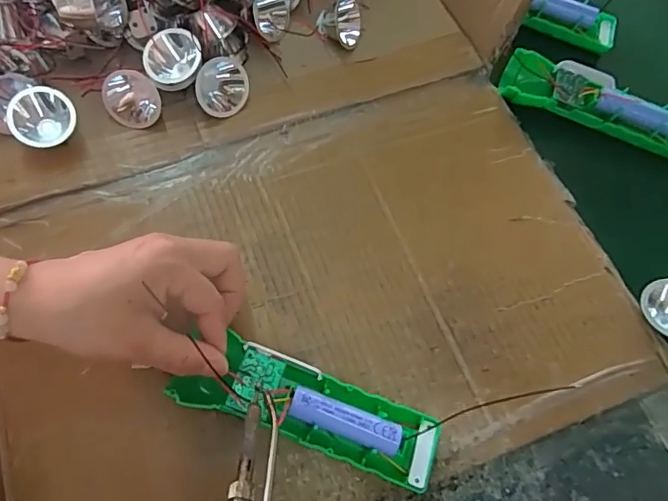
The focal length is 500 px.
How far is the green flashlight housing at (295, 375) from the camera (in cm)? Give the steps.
Edges: (170, 378), (431, 475)
Real size: about 16.0 cm
Size in the image = sqrt((431 - 170)^2 + (475 - 378)^2) = 278 px
Depth = focal length * real size / size in the image = 500 * 16.0 / 278 = 28.8 cm
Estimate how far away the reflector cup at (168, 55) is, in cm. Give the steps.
Edges: (172, 27), (172, 91)
Real size: about 5.0 cm
Size in the image = 91 - 27 = 64 px
Depth = focal length * real size / size in the image = 500 * 5.0 / 64 = 39.1 cm
